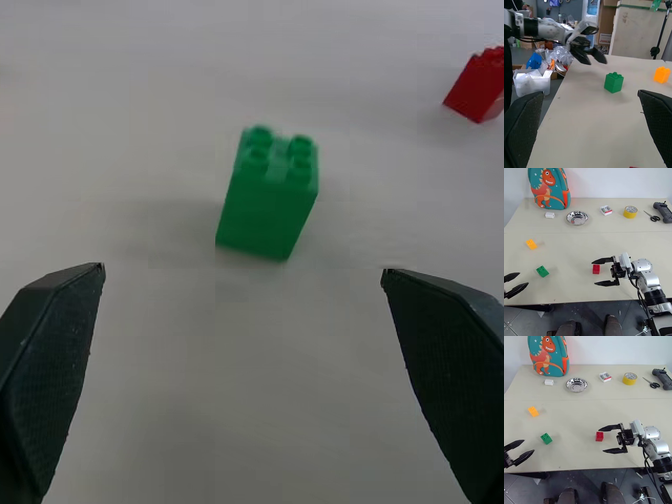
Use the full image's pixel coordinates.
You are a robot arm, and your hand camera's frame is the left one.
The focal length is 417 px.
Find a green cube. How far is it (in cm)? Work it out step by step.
Position in the image: (268, 194)
Edge pixels: (256, 255), (286, 137)
Size in the image = √((286 − 256)² + (255 − 137)²) = 122 px
Physical size ≈ 4.6 cm
Depth = focal length × physical size ÷ size in the image = 417 × 4.6 ÷ 122 = 15.7 cm
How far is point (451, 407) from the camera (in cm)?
7.3
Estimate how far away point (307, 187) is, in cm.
13.9
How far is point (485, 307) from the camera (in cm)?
7.1
